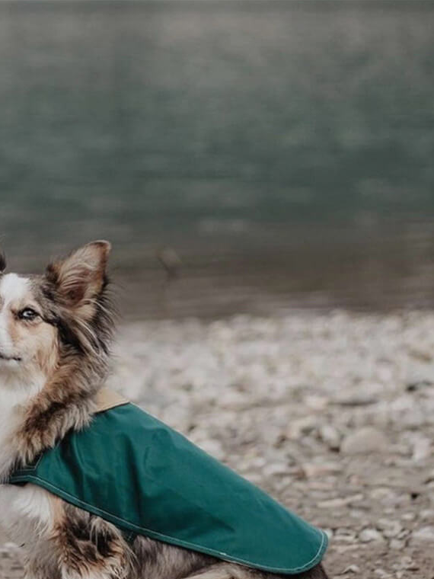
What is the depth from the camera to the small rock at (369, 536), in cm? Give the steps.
Opposite edges: (358, 536), (382, 534)
True size across the line of sight ≈ 16.8 cm
Apparent size = √((382 − 358)² + (536 − 534)²) = 24 px
Focal length ≈ 1190 px
Distance = focal length × true size ÷ apparent size = 1190 × 16.8 ÷ 24 = 833.0 cm
